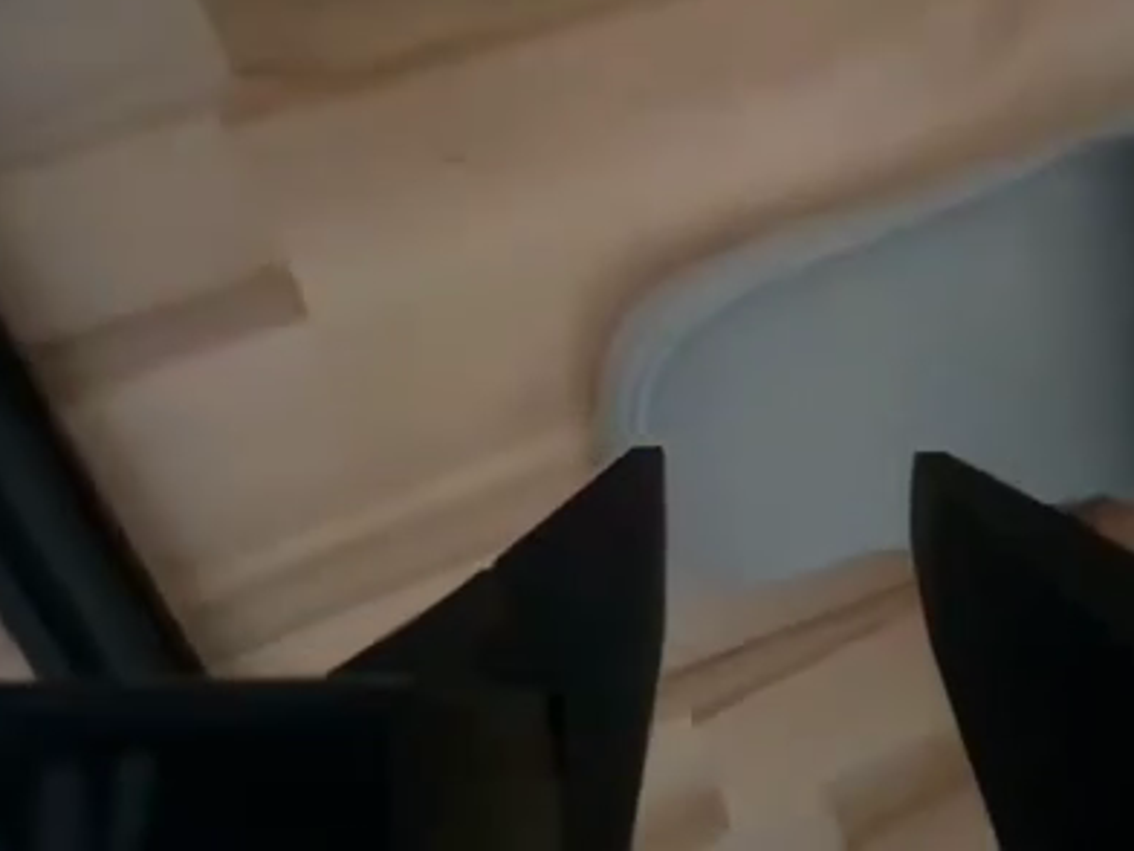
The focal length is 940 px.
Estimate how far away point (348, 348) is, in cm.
21.1
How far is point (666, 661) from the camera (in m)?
0.255
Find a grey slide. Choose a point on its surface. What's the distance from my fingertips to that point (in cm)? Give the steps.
Where the fingertips would meet: pixel (790, 502), depth ≈ 11.0 cm
Grey slide: pixel (1112, 316), depth ≈ 22.4 cm
Forward = object depth − fingertip depth = 22.4 − 11.0 = 11.4 cm
Right of the fingertips ≈ 8.8 cm
Down from the fingertips ≈ -2.4 cm
Total distance = √(forward² + right² + down²) = √(11.4² + 8.8² + (-2.4)²) = 14.6 cm
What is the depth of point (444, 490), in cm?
22.5
